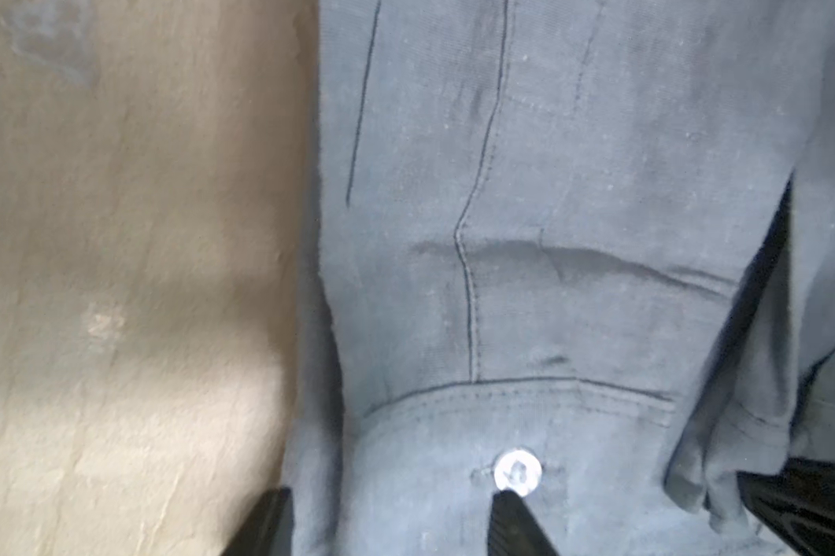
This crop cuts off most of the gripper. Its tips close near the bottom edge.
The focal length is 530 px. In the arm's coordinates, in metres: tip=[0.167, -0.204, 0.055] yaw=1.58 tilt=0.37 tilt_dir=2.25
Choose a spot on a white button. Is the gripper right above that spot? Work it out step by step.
White button: pixel (515, 473)
Going straight down, the gripper lands at: (346, 426)
Gap right in the image ≈ 0.044 m
Gap up in the image ≈ -0.019 m
Image right, in the arm's axes = (cos(yaw), sin(yaw)) = (cos(1.58), sin(1.58)) = (-0.009, 1.000)
Image up, in the arm's axes = (-sin(yaw), cos(yaw)) = (-1.000, -0.009)
Move = gap right × image right + gap up × image up = 0.044 × (-0.009, 1.000) + (-0.019) × (-1.000, -0.009) = (0.019, 0.044) m
Target = tip + move = (0.167, -0.204) + (0.019, 0.044) = (0.186, -0.160) m
Distance to move = √(0.019² + 0.044²) = 0.048 m
Lined up (within 0.02 m)? 0.048 ≥ 0.02, so no
